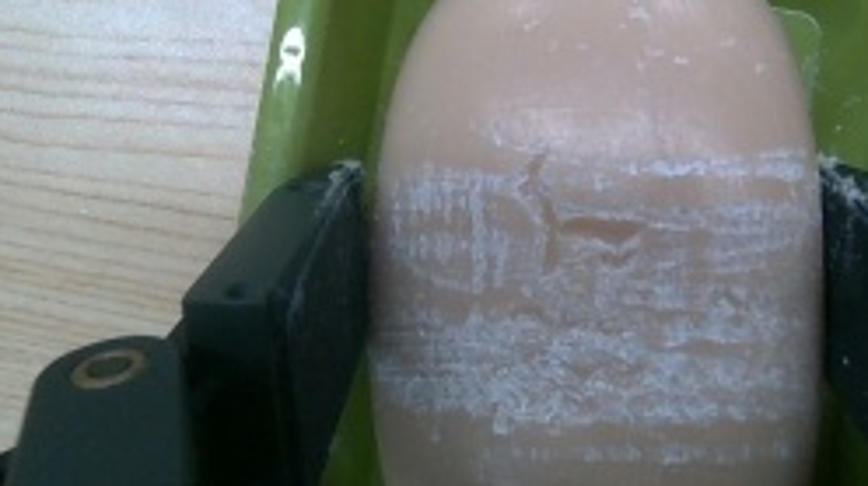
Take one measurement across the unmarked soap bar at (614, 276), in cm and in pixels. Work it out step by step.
True span ≈ 4.7 cm
Edges: (372, 276), (820, 276)
Apparent span = 820 − 372 = 448 px
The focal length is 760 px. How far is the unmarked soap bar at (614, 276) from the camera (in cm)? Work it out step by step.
Depth = focal length × true span / apparent span = 760 × 4.7 / 448 = 8.0 cm
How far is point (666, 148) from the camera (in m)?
0.074
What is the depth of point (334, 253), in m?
0.074
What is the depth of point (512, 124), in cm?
7.5
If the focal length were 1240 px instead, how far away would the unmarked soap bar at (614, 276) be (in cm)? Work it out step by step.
Depth = focal length × true span / apparent span = 1240 × 4.7 / 448 = 13.0 cm
